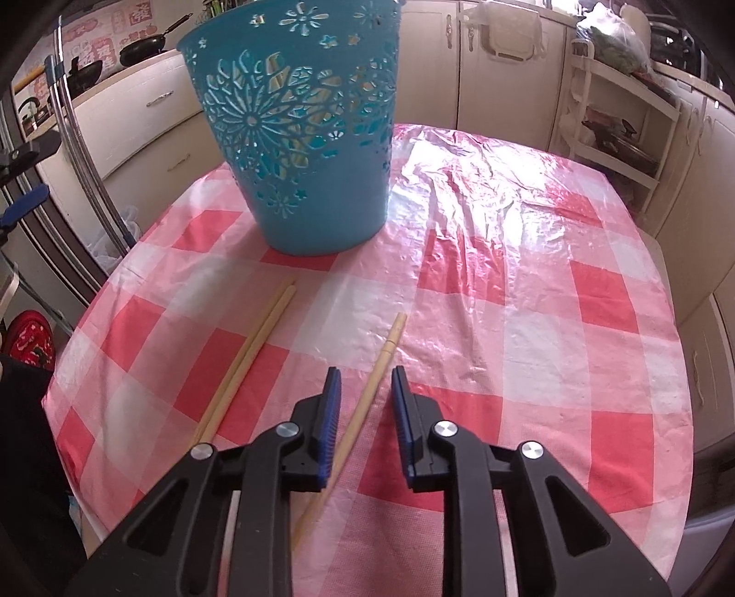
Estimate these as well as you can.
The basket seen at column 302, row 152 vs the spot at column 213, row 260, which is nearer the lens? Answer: The basket seen at column 302, row 152
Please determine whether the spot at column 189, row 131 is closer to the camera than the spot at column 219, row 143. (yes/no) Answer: No
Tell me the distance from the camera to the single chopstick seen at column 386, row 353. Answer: 140 millimetres
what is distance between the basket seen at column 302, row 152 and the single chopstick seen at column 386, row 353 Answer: 109 millimetres
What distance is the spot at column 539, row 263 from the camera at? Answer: 168 millimetres
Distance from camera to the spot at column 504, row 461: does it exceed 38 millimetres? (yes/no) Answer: Yes
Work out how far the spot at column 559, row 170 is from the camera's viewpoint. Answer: 248 millimetres
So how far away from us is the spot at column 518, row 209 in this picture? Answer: 204 millimetres
